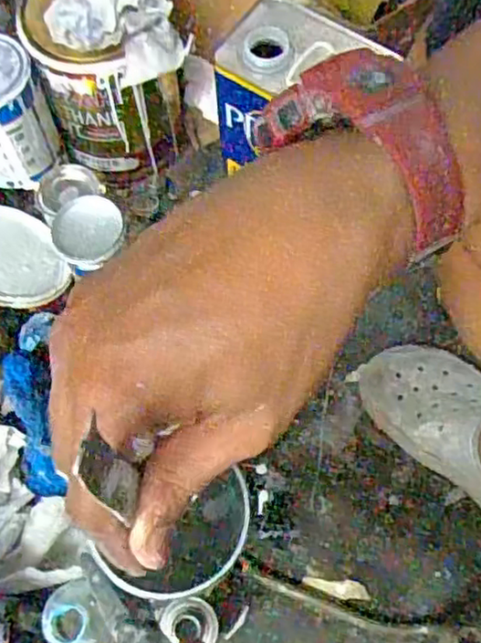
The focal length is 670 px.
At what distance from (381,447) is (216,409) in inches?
22.50

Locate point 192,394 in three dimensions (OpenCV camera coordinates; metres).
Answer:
(-0.014, 0.022, 0.196)

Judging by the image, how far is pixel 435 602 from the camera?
2.225 feet

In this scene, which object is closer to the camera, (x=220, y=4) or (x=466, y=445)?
(x=466, y=445)

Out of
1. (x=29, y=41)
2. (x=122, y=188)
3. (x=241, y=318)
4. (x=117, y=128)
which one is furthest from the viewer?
(x=122, y=188)

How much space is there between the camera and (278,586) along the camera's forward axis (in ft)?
2.221

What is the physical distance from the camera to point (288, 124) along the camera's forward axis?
8.83 inches

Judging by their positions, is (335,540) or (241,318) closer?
(241,318)

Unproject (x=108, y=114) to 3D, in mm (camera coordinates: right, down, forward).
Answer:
(-147, -229, 744)

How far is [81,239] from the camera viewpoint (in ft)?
2.186

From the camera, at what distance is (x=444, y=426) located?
2.210 feet

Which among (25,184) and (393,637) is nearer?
(393,637)

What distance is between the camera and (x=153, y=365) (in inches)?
7.64

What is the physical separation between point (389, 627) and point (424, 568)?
7.2 cm

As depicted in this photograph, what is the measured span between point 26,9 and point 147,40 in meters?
0.129

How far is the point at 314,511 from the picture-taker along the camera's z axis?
2.372ft

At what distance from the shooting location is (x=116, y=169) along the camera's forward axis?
83.3 cm

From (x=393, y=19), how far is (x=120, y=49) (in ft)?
1.038

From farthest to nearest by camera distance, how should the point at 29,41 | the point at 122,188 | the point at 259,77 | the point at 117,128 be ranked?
the point at 122,188
the point at 117,128
the point at 29,41
the point at 259,77

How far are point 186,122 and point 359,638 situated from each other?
645mm

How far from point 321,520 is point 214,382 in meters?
0.567

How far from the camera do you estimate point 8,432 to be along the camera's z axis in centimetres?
67.5

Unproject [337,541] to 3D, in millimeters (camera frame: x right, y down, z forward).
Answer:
(104, 236, 711)
